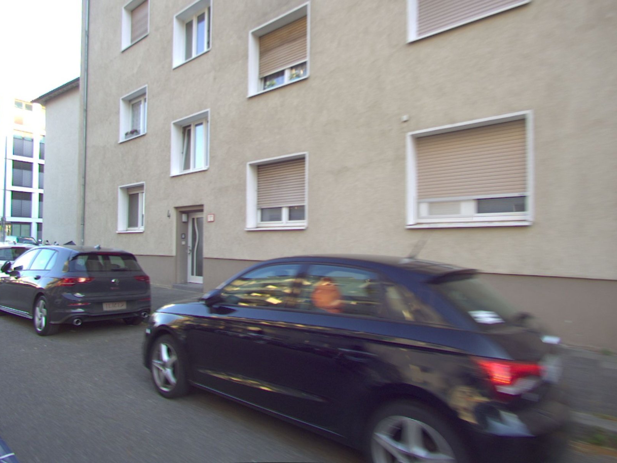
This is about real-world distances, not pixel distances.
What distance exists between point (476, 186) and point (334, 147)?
2655 mm

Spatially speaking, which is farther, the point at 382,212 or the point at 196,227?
the point at 196,227

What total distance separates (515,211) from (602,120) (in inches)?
60.5

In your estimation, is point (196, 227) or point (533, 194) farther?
point (196, 227)

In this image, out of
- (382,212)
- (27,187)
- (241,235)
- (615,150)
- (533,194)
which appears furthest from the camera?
(27,187)

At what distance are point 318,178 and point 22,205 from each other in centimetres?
4771

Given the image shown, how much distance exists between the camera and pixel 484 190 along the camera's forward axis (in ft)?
20.3

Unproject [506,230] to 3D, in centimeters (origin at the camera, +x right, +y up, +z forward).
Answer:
(286, 1, 581)

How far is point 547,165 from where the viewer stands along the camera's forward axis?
5484mm

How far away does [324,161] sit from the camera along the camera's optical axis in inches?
303

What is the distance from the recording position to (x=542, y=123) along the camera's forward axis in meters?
5.51

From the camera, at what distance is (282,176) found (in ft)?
28.6

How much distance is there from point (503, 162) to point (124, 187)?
37.0 ft

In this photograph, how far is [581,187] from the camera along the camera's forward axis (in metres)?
5.25

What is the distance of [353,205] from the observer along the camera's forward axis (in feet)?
23.9

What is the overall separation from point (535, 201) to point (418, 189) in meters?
1.70

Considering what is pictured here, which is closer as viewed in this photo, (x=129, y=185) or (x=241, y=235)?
(x=241, y=235)

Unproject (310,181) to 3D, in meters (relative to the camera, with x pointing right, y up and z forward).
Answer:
(0.02, 0.98, 7.91)

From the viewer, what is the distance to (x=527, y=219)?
592 cm

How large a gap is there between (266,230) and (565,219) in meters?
5.40

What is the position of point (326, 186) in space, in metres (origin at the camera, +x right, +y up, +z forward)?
(0.34, 0.86, 7.64)

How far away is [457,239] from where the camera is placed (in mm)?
6167

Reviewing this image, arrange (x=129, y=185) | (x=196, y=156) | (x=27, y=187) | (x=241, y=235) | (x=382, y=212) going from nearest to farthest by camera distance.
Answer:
(x=382, y=212) < (x=241, y=235) < (x=196, y=156) < (x=129, y=185) < (x=27, y=187)
